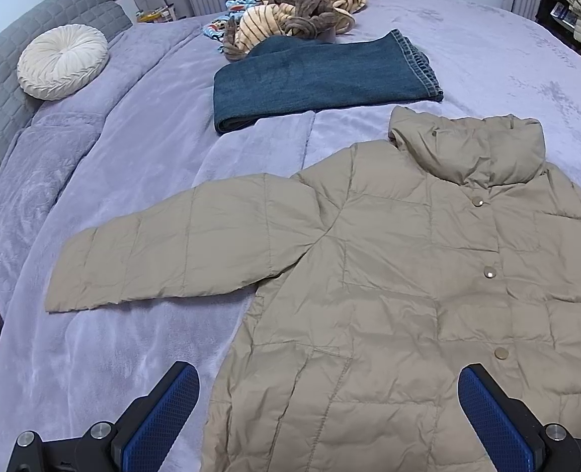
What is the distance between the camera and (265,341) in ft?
0.980

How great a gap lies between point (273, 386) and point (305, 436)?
5.5 centimetres

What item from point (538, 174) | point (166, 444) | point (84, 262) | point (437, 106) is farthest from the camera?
point (437, 106)

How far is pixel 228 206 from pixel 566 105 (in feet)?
2.577

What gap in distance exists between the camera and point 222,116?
0.529m

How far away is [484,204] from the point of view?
344 mm

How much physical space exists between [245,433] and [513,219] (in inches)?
15.41

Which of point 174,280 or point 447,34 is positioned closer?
point 174,280

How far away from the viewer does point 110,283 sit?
36.3 cm

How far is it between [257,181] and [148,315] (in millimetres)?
221

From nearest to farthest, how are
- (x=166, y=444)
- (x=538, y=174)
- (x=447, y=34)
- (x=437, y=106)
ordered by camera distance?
(x=166, y=444)
(x=538, y=174)
(x=437, y=106)
(x=447, y=34)

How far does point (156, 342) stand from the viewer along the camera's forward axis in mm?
336

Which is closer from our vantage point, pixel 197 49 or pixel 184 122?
pixel 184 122

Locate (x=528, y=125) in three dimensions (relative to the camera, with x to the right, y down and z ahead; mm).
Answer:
(335, -177, 337)

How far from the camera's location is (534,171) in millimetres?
330

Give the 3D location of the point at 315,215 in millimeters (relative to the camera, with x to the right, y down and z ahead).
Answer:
(28, -24, 361)

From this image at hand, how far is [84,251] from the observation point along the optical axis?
16.25 inches

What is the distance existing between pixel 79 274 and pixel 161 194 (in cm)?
17.8

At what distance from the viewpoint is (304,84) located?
1.786 ft

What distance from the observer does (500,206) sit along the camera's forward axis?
337 millimetres

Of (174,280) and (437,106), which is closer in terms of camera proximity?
(174,280)

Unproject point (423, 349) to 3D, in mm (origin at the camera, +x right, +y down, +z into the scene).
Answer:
(119, 101, 248)

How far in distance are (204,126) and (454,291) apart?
19.28 inches
